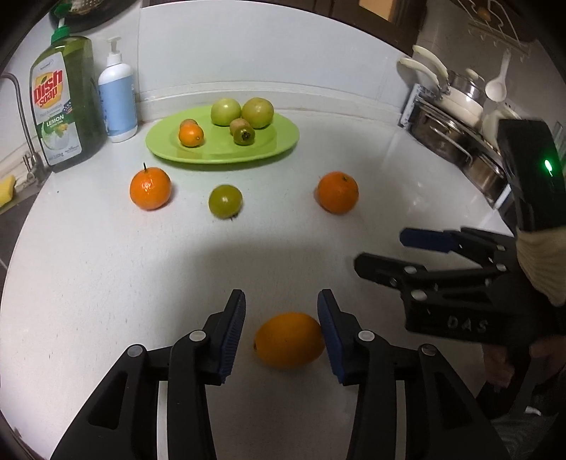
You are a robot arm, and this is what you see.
<question>In OpenGL-style texture coordinates with v = 0 at the bottom of the image, which has the greater v, the small orange @ 336,190 or the small greenish fruit @ 226,109?</question>
<answer>the small greenish fruit</answer>
<question>At a constant speed, which of the oval orange fruit @ 289,340 or the small greenish fruit @ 226,109 would the camera reach sooner if heading straight for it?</question>
<answer>the oval orange fruit</answer>
